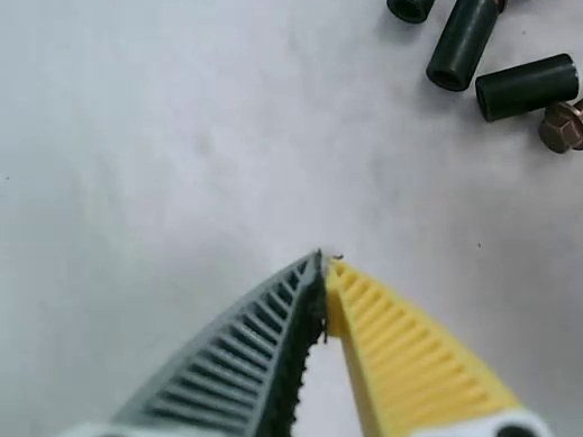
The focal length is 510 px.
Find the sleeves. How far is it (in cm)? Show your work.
Location: (461, 41)
Edges: (443, 32), (483, 49)
Size in the image = √((483 - 443)² + (49 - 32)²) = 43 px
Real size ≈ 1.6 cm
Depth = focal length · real size / size in the image = 510 · 1.6 / 43 = 19.0 cm
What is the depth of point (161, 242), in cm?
18.8
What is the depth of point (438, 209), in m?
0.18
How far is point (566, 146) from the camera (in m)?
0.17
